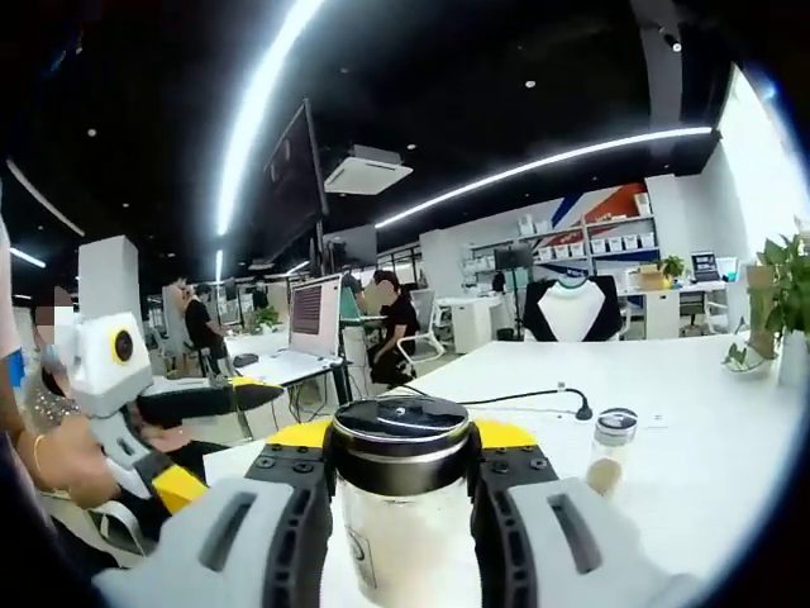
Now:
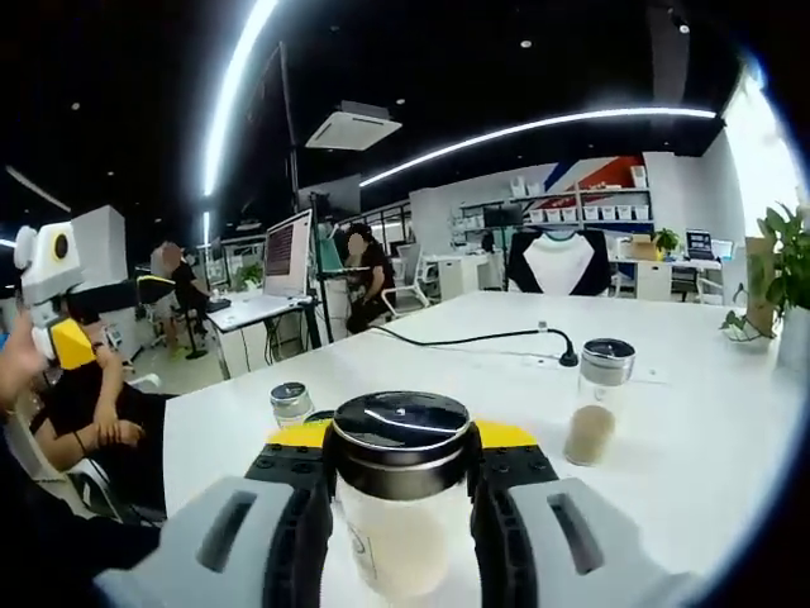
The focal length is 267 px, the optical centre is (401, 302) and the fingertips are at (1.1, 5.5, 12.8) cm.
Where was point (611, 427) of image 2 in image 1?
[620, 475]
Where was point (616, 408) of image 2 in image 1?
[624, 459]
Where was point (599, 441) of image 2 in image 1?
[609, 488]
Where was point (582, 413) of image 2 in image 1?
[596, 466]
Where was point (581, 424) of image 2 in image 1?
[595, 476]
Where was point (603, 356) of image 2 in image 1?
[613, 427]
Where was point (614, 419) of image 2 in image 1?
[622, 469]
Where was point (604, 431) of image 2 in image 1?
[614, 479]
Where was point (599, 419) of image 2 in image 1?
[609, 470]
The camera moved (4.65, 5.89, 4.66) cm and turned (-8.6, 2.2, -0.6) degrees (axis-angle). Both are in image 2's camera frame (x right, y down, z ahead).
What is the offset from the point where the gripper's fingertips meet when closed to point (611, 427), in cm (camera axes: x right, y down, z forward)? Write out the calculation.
Match in image 1: (620, 475)
Lens distortion: too large to triangulate
Depth by eye ≈ 17.4 cm
Right of the camera ≈ 20.2 cm
Down from the camera ≈ 12.0 cm
From the fingertips = (right, down, depth) − fingertips = (20.2, 12.0, 17.4) − (1.1, 5.5, 12.8) = (19.1, 6.5, 4.6) cm
Would the fingertips close on that exact spot? no
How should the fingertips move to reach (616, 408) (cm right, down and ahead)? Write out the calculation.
Match in image 1: (624, 459)
Lens distortion: too large to triangulate
Depth by eye ≈ 17.0 cm
Right of the camera ≈ 19.8 cm
Down from the camera ≈ 9.7 cm
From the fingertips = (right, down, depth) − fingertips = (19.8, 9.7, 17.0) − (1.1, 5.5, 12.8) = (18.7, 4.2, 4.2) cm
Would the fingertips close on that exact spot? no
